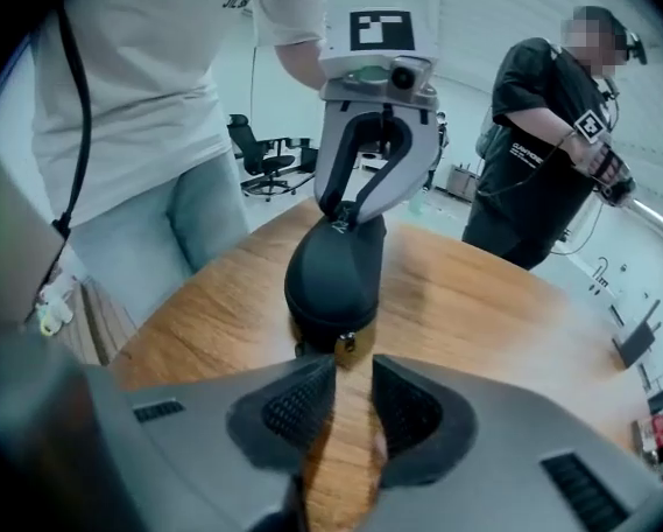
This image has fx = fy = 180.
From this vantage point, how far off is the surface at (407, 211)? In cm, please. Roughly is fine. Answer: Depth: 244 cm.
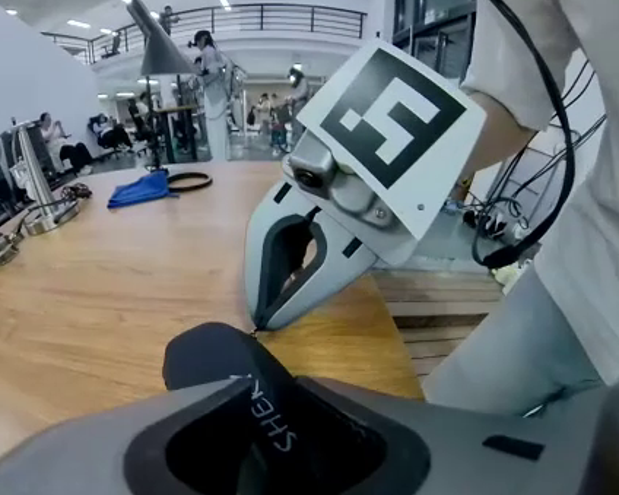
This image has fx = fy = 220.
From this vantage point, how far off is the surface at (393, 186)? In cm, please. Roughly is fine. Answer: Depth: 10 cm.
